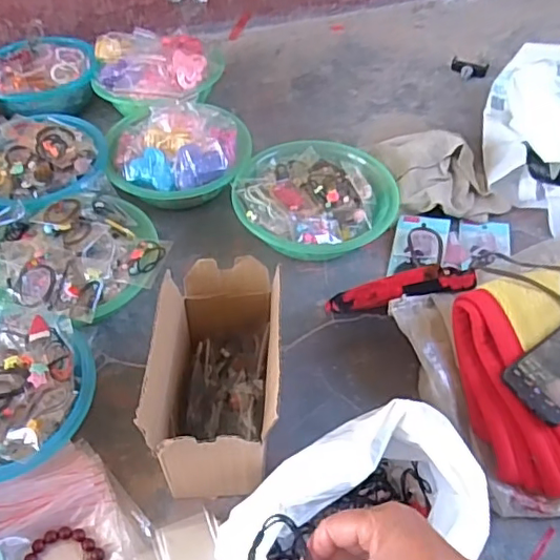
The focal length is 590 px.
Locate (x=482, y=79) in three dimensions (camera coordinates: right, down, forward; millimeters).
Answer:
(396, -391, 1239)

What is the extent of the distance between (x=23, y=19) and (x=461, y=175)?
2.967 ft

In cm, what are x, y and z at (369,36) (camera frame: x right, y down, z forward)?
(19.0, -52.6, 135.4)

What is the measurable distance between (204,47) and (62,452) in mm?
835

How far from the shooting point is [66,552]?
60.0 centimetres

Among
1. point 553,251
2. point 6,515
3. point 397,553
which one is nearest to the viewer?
point 397,553

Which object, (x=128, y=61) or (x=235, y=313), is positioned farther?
(x=128, y=61)

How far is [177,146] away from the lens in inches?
36.17

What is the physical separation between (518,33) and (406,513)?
4.290 feet

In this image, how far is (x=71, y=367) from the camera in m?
0.68

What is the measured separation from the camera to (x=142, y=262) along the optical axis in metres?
0.79

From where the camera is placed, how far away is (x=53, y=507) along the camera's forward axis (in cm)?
60.2

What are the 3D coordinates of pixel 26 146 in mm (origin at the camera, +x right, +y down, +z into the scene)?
(-403, -212, 929)

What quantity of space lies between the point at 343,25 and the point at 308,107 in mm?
310

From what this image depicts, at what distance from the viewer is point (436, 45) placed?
133.7cm

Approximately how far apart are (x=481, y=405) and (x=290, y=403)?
229 mm

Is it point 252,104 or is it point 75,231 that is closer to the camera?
point 75,231

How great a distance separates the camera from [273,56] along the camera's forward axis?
1.30m

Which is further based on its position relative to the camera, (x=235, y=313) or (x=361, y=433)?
(x=235, y=313)

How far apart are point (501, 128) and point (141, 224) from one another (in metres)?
0.64

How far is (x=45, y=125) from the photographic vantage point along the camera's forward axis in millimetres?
962

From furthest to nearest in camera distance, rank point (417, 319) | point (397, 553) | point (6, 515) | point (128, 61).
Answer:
point (128, 61) > point (417, 319) > point (6, 515) > point (397, 553)

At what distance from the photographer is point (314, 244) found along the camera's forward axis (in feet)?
2.76
